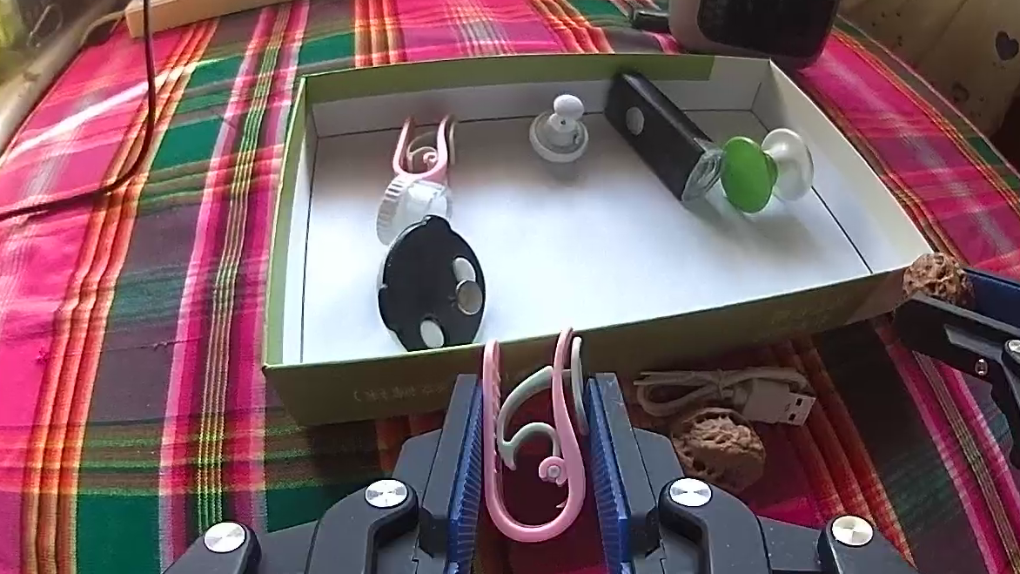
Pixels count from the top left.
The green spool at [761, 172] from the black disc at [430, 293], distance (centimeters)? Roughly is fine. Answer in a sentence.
A straight line from the green spool to the black disc would be 14 cm long.
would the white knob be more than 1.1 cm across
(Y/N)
Y
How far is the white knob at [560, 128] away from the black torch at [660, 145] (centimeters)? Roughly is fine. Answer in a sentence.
Measured point to point, the white knob and the black torch are 4 cm apart.
